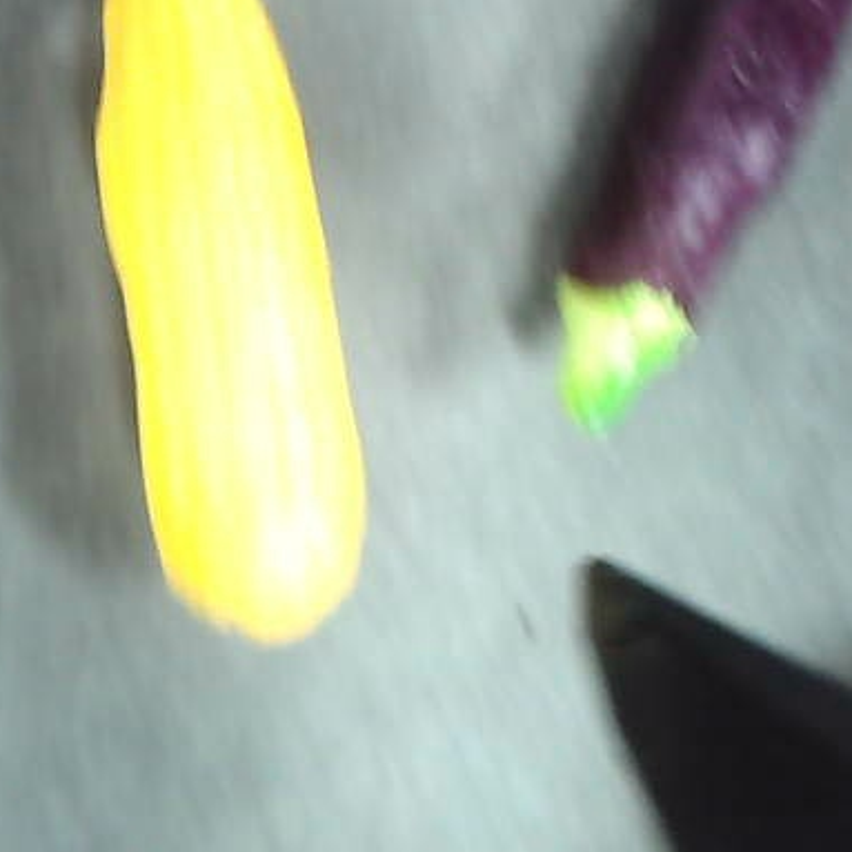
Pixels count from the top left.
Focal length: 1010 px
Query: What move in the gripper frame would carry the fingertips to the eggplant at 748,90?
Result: right by 96 mm; up by 56 mm; forward by 105 mm
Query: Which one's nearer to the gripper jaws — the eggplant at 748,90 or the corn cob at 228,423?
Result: corn cob
